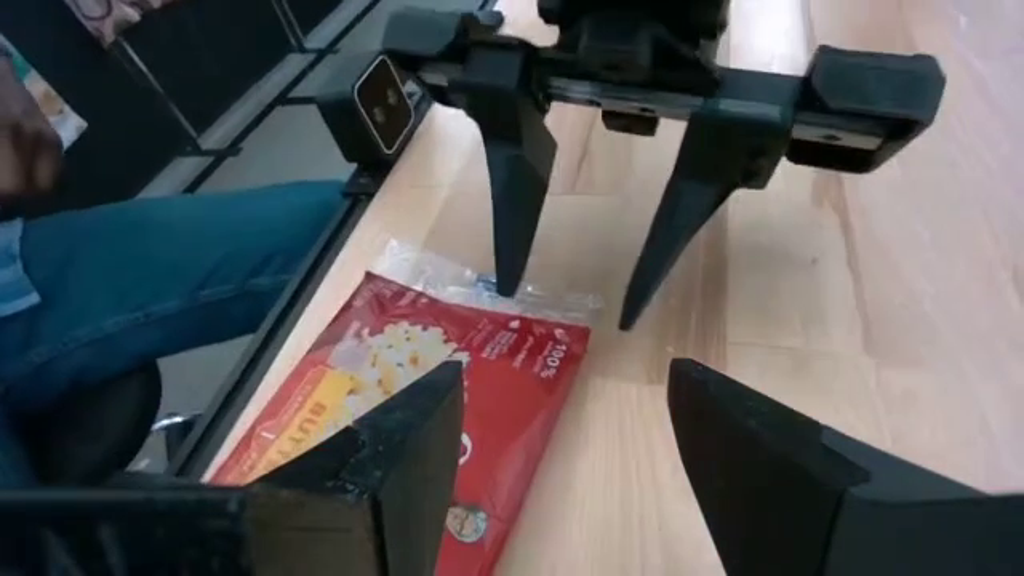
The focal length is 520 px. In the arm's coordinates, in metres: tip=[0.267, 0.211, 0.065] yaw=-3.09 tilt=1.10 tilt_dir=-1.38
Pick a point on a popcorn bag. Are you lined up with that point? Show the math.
Popcorn bag: pixel (424, 314)
Where the gripper would land if it went straight down: (606, 493)
Gap right in the picture ≈ -0.062 m
Gap up in the picture ≈ 0.069 m
Picture right, in the arm's axes = (cos(yaw), sin(yaw)) = (cos(-3.09), sin(-3.09)) = (-0.999, -0.052)
Picture up, in the arm's axes = (-sin(yaw), cos(yaw)) = (0.052, -0.999)
Move = gap right × picture right + gap up × picture up = -0.062 × (-0.999, -0.052) + 0.069 × (0.052, -0.999) = (0.066, -0.066) m
Goal = tip + move = (0.267, 0.211) + (0.066, -0.066) = (0.333, 0.145) m
Length of the move = √(0.066² + (-0.066)²) = 0.093 m
Lined up (within 0.02 m)? 0.093 ≥ 0.02, so no
